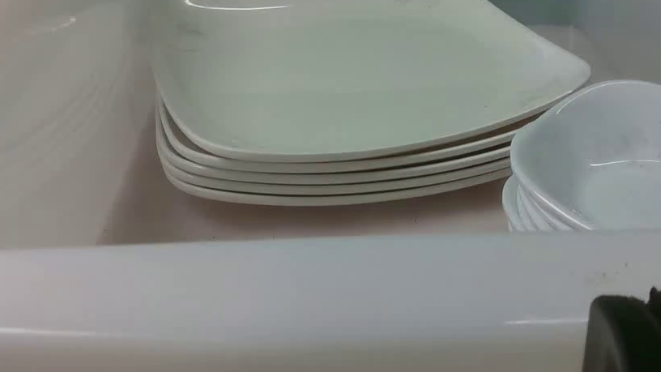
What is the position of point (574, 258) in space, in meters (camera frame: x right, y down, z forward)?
(0.049, 0.015, 0.145)

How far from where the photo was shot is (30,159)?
0.327 metres

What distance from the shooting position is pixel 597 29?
0.554m

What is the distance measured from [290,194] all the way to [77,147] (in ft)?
0.358

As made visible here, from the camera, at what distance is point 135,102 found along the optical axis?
0.466 meters

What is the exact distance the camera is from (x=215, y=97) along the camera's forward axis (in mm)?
447

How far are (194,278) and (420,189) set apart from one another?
0.240 metres

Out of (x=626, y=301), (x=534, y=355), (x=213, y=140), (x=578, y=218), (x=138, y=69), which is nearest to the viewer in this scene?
(x=626, y=301)

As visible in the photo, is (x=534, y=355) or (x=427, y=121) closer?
(x=534, y=355)

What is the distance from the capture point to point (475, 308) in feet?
0.452

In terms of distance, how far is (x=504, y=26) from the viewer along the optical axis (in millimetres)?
476

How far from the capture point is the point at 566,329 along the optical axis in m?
0.133

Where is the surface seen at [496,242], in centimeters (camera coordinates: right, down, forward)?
(3.4, 1.2, 14.8)

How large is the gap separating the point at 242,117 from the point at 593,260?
31.3 centimetres

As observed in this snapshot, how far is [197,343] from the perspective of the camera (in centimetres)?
14.0

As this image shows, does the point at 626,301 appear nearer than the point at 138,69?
Yes

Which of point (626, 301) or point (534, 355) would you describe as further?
point (534, 355)

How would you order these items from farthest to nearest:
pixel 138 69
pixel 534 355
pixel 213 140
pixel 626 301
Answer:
pixel 138 69 > pixel 213 140 > pixel 534 355 > pixel 626 301

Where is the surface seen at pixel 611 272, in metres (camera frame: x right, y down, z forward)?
(0.055, 0.017, 0.141)

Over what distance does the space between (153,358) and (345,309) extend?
0.122 feet

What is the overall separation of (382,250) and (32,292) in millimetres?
70

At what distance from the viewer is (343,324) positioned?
138mm

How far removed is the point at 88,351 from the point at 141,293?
1.4cm
